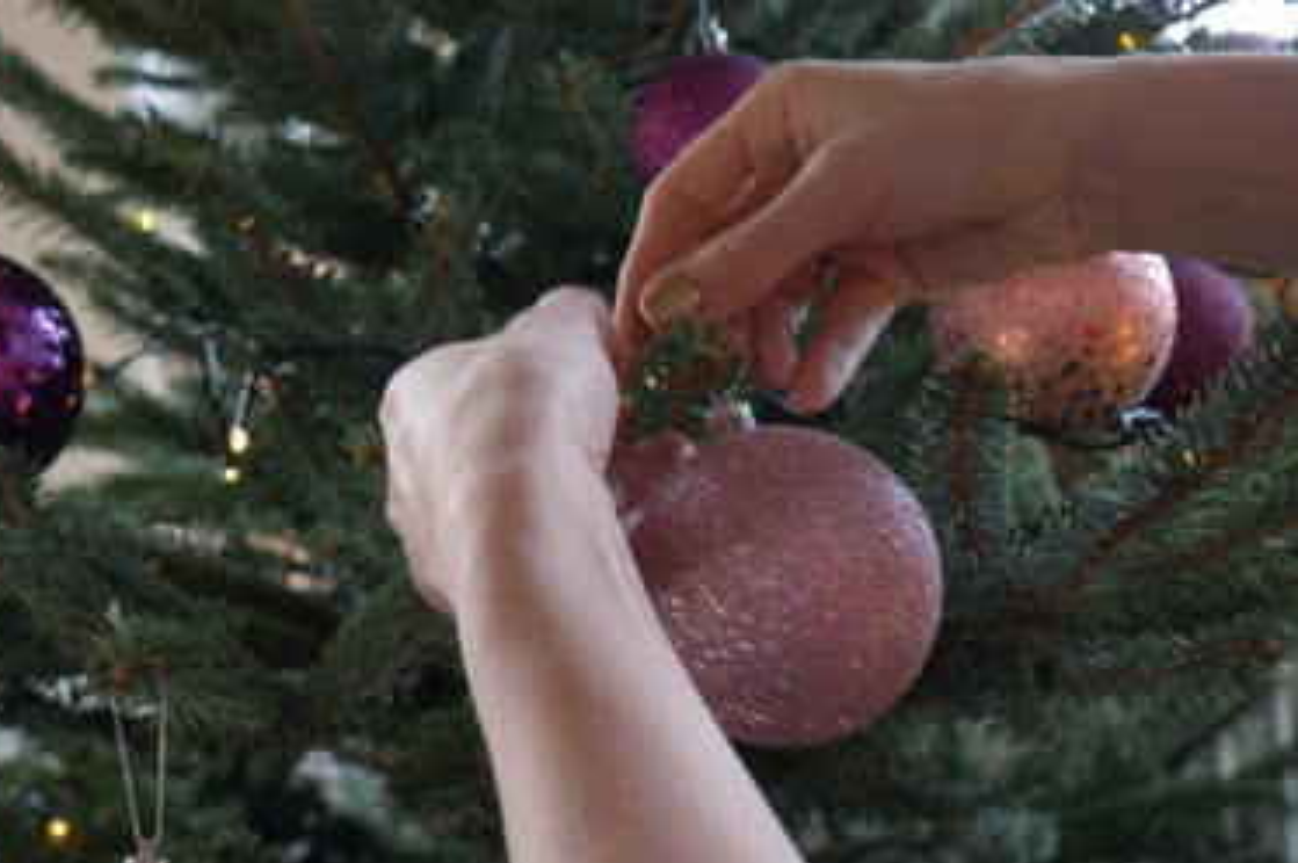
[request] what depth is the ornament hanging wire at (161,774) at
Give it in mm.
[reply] That's 813 millimeters.
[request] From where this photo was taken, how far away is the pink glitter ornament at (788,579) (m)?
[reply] 0.741 meters or so.
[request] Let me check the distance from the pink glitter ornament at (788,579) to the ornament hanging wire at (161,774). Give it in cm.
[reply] About 21.4 centimeters, straight-line.
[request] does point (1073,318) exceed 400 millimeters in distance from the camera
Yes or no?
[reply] Yes.
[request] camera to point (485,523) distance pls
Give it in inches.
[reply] 22.2 inches or so.
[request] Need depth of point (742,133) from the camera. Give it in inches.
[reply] Maybe 30.4 inches.
